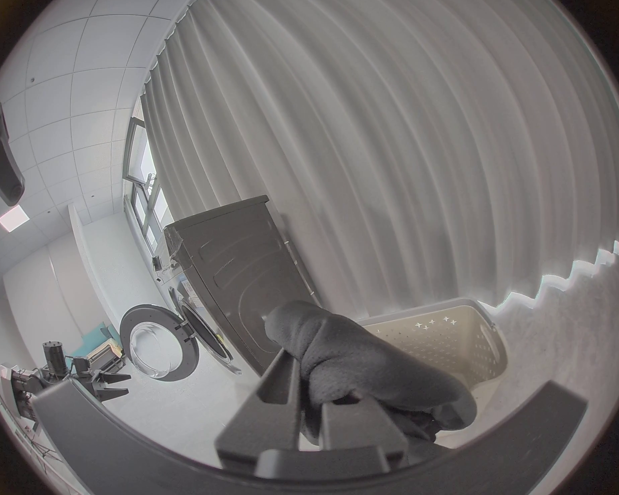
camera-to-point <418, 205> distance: 59.1 cm
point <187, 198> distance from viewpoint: 113.2 cm
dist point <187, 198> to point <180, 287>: 101.6 cm
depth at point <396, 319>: 44.2 cm
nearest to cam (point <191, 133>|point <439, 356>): point <439, 356>
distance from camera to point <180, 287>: 44.1 cm
